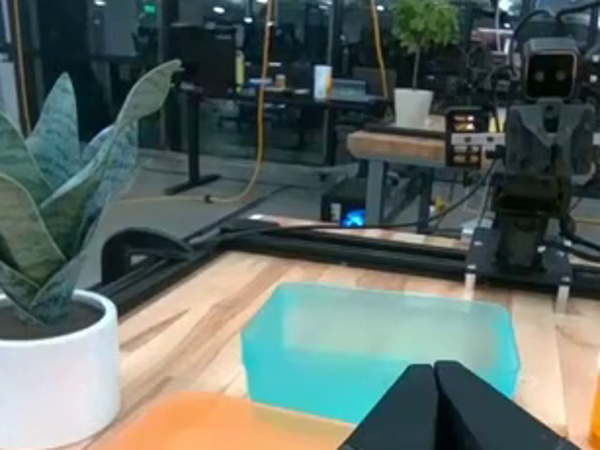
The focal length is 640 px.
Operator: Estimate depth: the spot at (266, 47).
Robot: 14.6ft
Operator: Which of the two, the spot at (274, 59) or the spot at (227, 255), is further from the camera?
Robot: The spot at (274, 59)
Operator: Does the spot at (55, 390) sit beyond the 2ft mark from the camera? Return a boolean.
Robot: False
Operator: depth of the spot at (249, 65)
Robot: 15.2ft
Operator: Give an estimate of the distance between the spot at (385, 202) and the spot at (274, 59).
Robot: 8.4ft
